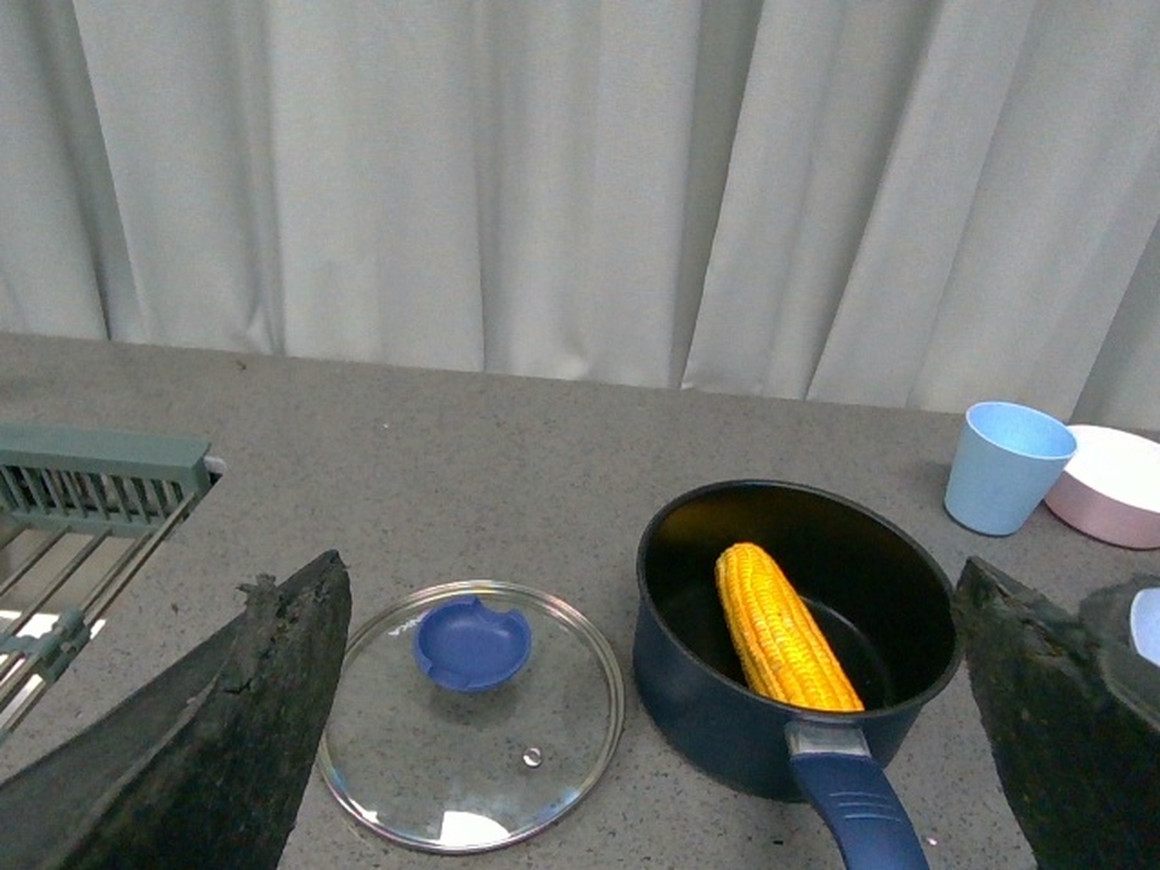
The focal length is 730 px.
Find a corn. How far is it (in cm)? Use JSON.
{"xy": [791, 666], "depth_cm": 36.2}
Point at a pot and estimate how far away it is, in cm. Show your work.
Pixel: (876, 593)
Opposite edges: (767, 796), (818, 489)
Size in the image = √((818 - 767)² + (796 - 489)²) = 311 px
True size ≈ 17.9 cm
Distance = focal length · true size / size in the image = 730 · 17.9 / 311 = 42.0 cm
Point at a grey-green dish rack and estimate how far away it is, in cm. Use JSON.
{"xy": [91, 497], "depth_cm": 61.3}
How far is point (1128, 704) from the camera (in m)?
0.071
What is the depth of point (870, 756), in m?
0.308
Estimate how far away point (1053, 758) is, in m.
0.080
